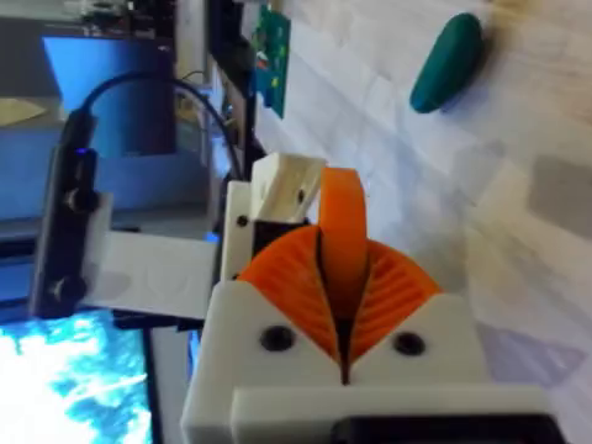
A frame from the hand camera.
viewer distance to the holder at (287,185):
11 inches
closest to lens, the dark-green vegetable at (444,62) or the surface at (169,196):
the dark-green vegetable at (444,62)
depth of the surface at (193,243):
13 inches
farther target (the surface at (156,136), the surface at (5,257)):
the surface at (5,257)
